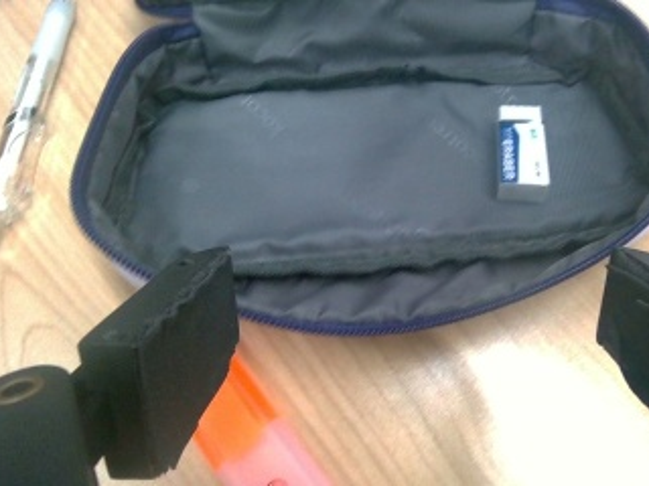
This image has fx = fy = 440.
Where would you grab the eraser, its left or right side, to pull it in toward the middle of the image?
=> left
If the eraser were slid sideways to the farther side edge of the photo, which edge would it reach, right or left?
=> left
